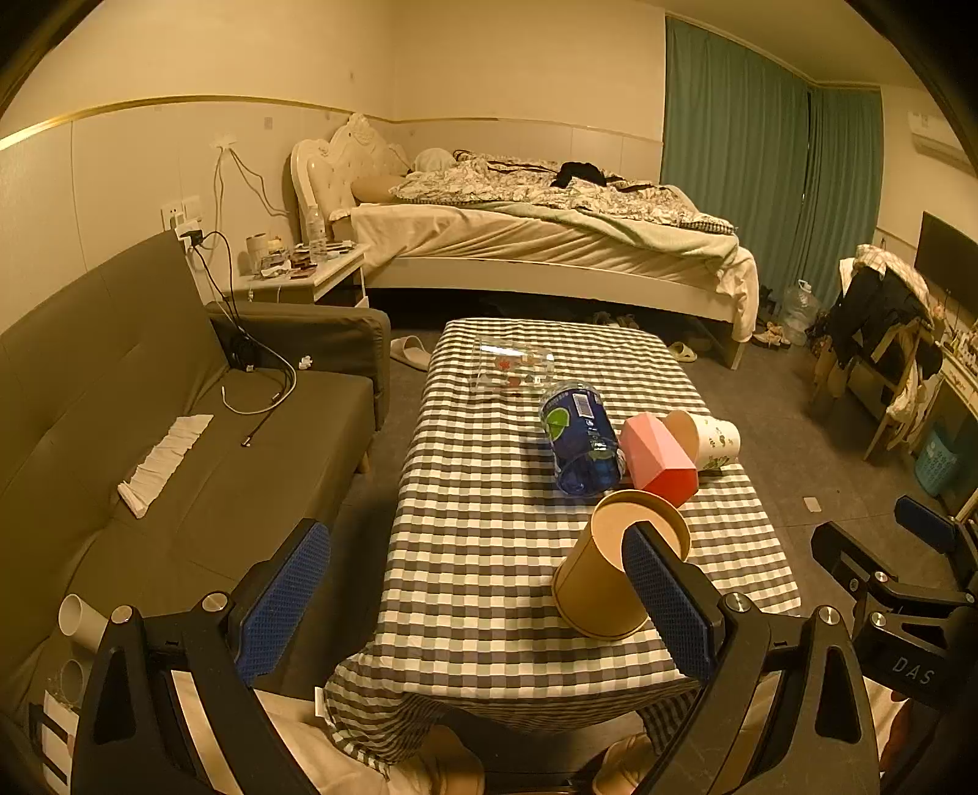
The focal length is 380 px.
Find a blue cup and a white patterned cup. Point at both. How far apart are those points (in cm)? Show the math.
Blue cup: at (581, 441), depth: about 32.6 cm
White patterned cup: at (713, 438), depth: about 33.6 cm
Difference across the image: about 15.3 cm
Depth difference = 33.6 - 32.6 = 1.0 cm
Straight-line distance = sqrt(difference across the image^2 + depth difference^2) = sqrt(15.3^2 + 1.0^2) = 15.3 cm
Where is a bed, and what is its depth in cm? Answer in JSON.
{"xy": [551, 245], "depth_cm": 138.6}
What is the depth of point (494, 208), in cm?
138.0
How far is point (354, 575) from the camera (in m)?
0.80
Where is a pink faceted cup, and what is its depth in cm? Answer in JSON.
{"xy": [658, 456], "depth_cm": 31.5}
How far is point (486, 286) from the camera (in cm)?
149.9
